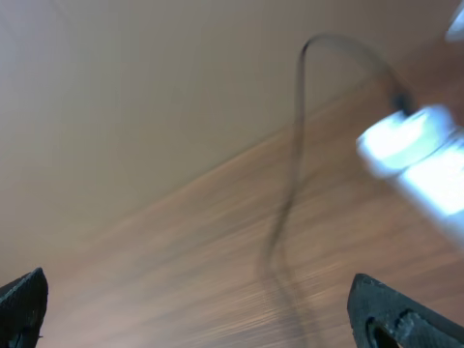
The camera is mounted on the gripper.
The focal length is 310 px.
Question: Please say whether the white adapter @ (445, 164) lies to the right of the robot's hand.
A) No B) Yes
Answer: B)

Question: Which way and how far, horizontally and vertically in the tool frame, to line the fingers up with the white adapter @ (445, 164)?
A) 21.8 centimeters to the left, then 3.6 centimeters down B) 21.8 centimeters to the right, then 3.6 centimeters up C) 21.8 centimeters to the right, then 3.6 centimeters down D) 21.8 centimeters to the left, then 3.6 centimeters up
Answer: C)

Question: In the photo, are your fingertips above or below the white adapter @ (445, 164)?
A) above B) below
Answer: B)

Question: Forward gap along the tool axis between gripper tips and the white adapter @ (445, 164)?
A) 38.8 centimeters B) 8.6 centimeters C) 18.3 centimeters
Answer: C)

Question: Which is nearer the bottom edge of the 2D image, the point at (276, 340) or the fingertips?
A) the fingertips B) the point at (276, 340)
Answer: B)

